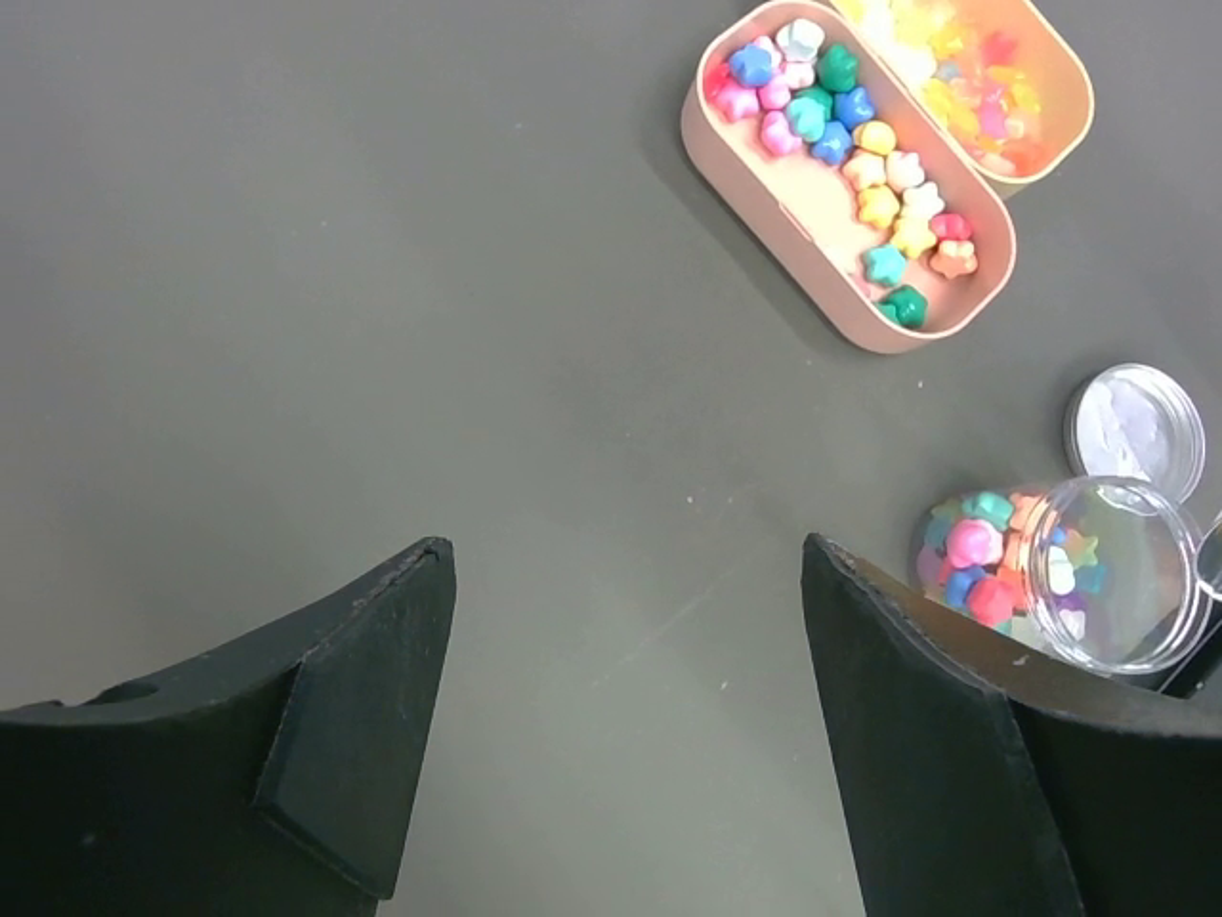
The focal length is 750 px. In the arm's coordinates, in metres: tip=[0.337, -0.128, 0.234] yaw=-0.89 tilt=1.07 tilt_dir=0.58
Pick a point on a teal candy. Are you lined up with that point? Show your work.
Teal candy: pixel (990, 507)
Going straight down, the gripper lands at: (550, 583)
Offset right in the image ≈ 0.219 m
Offset up in the image ≈ 0.037 m
Image right, in the arm's axes = (cos(yaw), sin(yaw)) = (cos(-0.89), sin(-0.89)) = (0.629, -0.777)
Image up, in the arm's axes = (-sin(yaw), cos(yaw)) = (0.777, 0.629)
Move = offset right × image right + offset up × image up = 0.219 × (0.629, -0.777) + 0.037 × (0.777, 0.629) = (0.167, -0.147) m
New position = tip + move = (0.337, -0.128) + (0.167, -0.147) = (0.504, -0.275) m
Distance to move = √(0.167² + (-0.147)²) = 0.222 m
Lined up (within 0.02 m)? 0.222 ≥ 0.02, so no
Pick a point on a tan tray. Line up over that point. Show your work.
Tan tray: pixel (1051, 62)
Going straight down, the gripper lands at: (550, 583)
Offset right in the image ≈ 0.272 m
Offset up in the image ≈ 0.287 m
Image right, in the arm's axes = (cos(yaw), sin(yaw)) = (cos(-0.89), sin(-0.89)) = (0.629, -0.777)
Image up, in the arm's axes = (-sin(yaw), cos(yaw)) = (0.777, 0.629)
Move = offset right × image right + offset up × image up = 0.272 × (0.629, -0.777) + 0.287 × (0.777, 0.629) = (0.394, -0.031) m
New position = tip + move = (0.337, -0.128) + (0.394, -0.031) = (0.731, -0.159) m
Distance to move = √(0.394² + (-0.031)²) = 0.395 m
Lined up before moving (within 0.02 m)? 0.395 ≥ 0.02, so no
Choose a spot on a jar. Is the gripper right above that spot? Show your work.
Jar: pixel (1079, 568)
Going straight down, the gripper lands at: (550, 583)
Offset right in the image ≈ 0.236 m
Offset up in the image ≈ 0.005 m
Image right, in the arm's axes = (cos(yaw), sin(yaw)) = (cos(-0.89), sin(-0.89)) = (0.629, -0.777)
Image up, in the arm's axes = (-sin(yaw), cos(yaw)) = (0.777, 0.629)
Move = offset right × image right + offset up × image up = 0.236 × (0.629, -0.777) + 0.005 × (0.777, 0.629) = (0.152, -0.180) m
New position = tip + move = (0.337, -0.128) + (0.152, -0.180) = (0.489, -0.308) m
Distance to move = √(0.152² + (-0.180)²) = 0.236 m
Lined up (within 0.02 m)? 0.236 ≥ 0.02, so no
